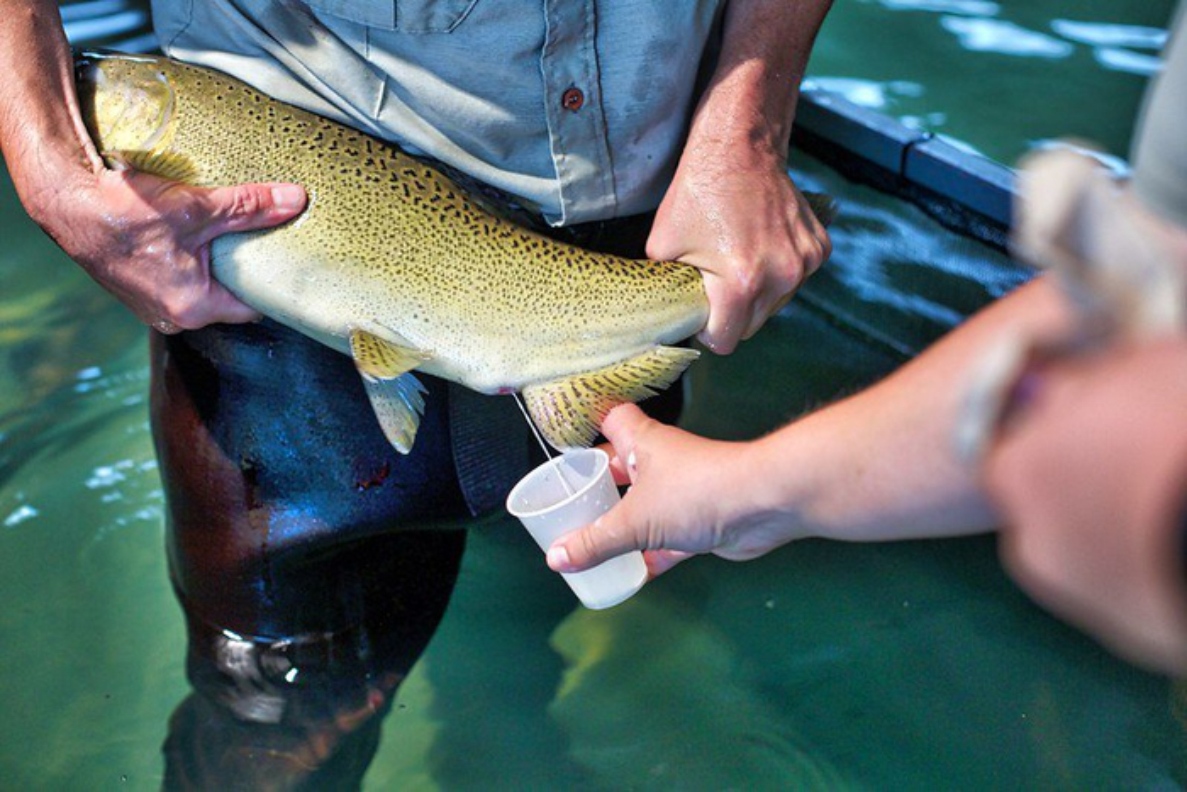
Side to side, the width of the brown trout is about 14 cm.
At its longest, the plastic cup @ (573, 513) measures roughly 10 cm.
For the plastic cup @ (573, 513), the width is 6 cm.
